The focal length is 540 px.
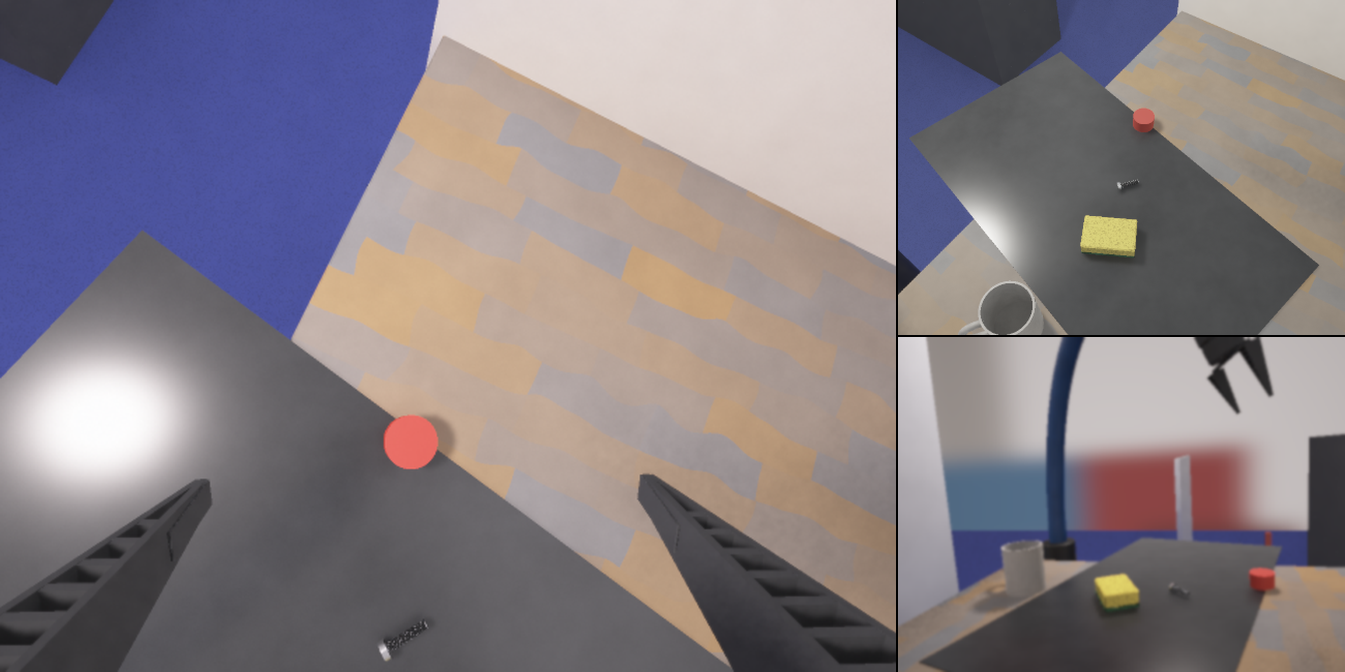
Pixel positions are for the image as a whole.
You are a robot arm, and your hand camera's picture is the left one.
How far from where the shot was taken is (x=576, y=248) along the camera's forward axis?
493 millimetres

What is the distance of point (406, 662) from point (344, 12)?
1.568 meters

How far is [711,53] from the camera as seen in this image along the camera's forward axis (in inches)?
16.13

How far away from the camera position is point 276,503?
41.6 centimetres

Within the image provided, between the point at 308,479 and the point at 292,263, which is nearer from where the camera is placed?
the point at 308,479

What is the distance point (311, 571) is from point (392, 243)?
27.1 cm

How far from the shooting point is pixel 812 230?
0.538 metres

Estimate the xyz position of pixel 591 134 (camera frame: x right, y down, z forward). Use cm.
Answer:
(13.7, -19.2, 51.3)

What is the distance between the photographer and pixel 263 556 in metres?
0.409

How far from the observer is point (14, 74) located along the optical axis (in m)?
1.297

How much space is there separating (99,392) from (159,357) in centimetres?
4.9

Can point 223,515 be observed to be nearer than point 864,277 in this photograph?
Yes

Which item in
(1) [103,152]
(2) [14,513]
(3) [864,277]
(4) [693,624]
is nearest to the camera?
(2) [14,513]

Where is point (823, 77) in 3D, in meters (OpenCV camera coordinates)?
(0.273, -0.188, 0.391)

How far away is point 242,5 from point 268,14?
7.0 cm

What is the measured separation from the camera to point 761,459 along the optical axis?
491 mm

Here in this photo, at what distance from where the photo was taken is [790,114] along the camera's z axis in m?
0.431
